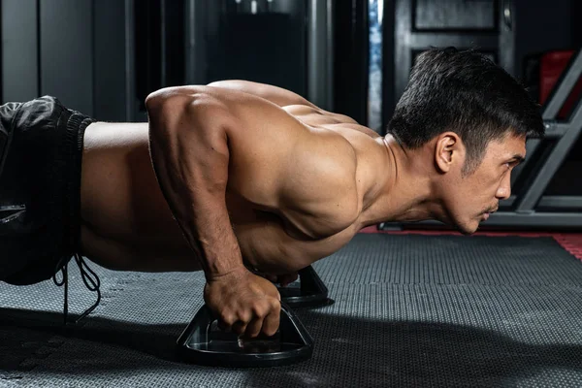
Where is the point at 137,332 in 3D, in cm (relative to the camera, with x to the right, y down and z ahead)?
(-32, 28, 163)

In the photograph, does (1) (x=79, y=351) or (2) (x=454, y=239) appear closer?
(1) (x=79, y=351)

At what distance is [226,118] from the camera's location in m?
1.28

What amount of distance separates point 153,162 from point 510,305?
3.28 feet

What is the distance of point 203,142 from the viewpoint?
4.19ft

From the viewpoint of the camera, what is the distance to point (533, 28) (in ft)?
23.8

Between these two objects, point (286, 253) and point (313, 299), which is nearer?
point (286, 253)

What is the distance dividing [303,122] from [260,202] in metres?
0.16

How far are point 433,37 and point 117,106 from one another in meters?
1.95

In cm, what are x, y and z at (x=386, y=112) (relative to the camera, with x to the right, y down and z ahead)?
(58, -50, 480)

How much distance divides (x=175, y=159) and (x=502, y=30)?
12.9ft

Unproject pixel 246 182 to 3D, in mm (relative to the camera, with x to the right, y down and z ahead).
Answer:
(-73, -18, 1311)

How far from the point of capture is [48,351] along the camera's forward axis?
146 cm

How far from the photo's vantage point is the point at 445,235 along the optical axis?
3256mm

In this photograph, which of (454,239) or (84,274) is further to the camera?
(454,239)

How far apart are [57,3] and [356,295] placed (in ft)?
9.10

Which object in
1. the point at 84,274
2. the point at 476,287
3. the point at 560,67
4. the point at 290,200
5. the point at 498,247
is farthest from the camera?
the point at 560,67

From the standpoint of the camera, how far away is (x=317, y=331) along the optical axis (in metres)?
1.65

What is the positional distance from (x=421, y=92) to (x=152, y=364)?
683 millimetres

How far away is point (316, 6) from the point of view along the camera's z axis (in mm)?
4266

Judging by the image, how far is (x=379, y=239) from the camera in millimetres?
3129

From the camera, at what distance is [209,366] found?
54.1 inches

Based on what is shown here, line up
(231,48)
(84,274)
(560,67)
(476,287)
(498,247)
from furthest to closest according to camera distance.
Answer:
(560,67), (231,48), (498,247), (476,287), (84,274)
